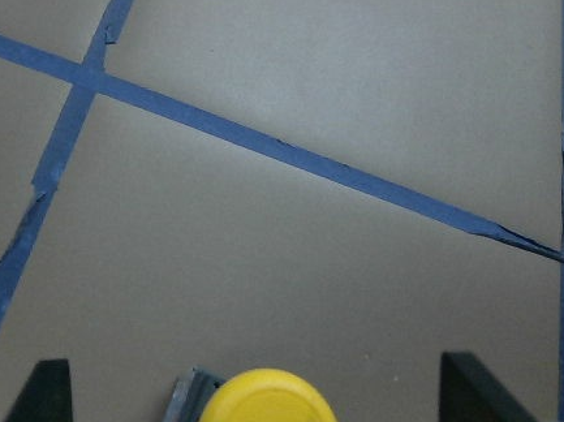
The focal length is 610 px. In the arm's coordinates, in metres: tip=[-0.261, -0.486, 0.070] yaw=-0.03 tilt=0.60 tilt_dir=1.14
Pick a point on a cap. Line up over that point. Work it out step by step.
Cap: pixel (257, 414)
Spot straight below the gripper: (250, 369)
Offset right in the image: about -0.001 m
Offset up in the image: about -0.012 m
Image right, in the arm's axes = (cos(yaw), sin(yaw)) = (cos(-0.03), sin(-0.03)) = (1.000, -0.030)
Image up, in the arm's axes = (-sin(yaw), cos(yaw)) = (0.030, 1.000)
Move = offset right * image right + offset up * image up = -0.001 * (1.000, -0.030) + (-0.012) * (0.030, 1.000) = (-0.001, -0.012) m
New position = tip + move = (-0.261, -0.486) + (-0.001, -0.012) = (-0.262, -0.498) m
Distance to move = sqrt((-0.001)^2 + (-0.012)^2) = 0.012 m
Lined up already (within 0.02 m)? 0.012 < 0.02, so yes
